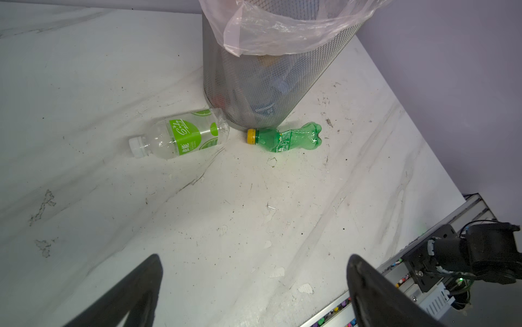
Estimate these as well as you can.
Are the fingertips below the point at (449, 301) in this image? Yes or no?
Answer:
No.
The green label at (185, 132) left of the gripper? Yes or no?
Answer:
yes
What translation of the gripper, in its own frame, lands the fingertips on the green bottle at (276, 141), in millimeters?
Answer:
Move the gripper 45 millimeters to the right, 45 millimeters down and 285 millimeters forward.
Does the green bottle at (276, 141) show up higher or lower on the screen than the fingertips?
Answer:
The green bottle at (276, 141) is higher in the shot.
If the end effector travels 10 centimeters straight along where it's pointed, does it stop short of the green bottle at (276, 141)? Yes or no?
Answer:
yes
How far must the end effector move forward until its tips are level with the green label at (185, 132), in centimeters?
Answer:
23 centimeters in the pointing direction.
